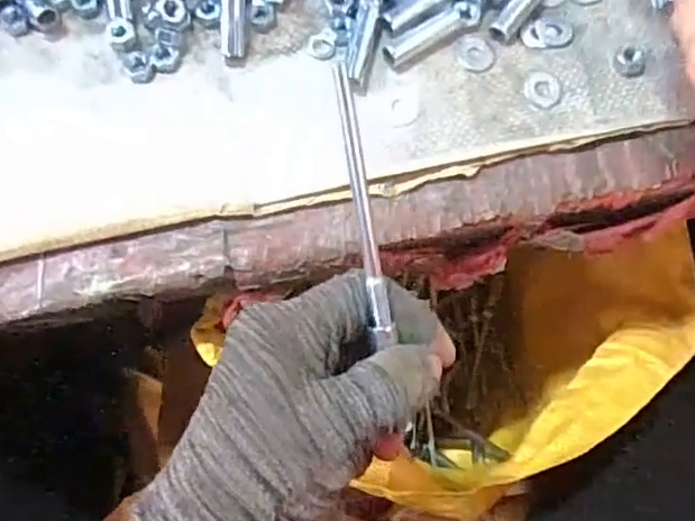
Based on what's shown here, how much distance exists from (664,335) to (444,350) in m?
0.244

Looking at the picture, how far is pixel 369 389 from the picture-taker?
0.780 ft

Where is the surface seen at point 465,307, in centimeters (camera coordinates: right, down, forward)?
(11.2, 4.4, 64.1)

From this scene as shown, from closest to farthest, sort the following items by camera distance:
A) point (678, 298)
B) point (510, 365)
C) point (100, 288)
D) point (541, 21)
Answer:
point (100, 288), point (541, 21), point (678, 298), point (510, 365)

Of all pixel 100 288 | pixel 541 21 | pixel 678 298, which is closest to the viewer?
pixel 100 288

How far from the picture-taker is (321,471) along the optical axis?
8.85 inches

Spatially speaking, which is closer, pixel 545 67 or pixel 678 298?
pixel 545 67

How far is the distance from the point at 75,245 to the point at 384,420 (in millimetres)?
166

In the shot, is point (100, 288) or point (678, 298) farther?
point (678, 298)

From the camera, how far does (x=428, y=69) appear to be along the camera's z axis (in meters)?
0.330

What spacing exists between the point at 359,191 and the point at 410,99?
0.349 feet

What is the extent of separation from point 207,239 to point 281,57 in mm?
100

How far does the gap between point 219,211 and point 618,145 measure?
195mm

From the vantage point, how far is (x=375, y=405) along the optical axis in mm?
236

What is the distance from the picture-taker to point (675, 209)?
33.8cm

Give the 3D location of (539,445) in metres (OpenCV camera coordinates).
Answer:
(0.109, 0.105, 0.389)

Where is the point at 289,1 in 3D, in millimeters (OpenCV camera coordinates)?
(-30, -131, 335)

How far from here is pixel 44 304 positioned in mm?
301

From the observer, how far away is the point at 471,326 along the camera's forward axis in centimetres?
63.9

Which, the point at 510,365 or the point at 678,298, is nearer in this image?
the point at 678,298

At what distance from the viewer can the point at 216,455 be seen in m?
0.225

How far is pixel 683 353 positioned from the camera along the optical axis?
438 millimetres

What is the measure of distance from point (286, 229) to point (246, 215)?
0.066 ft
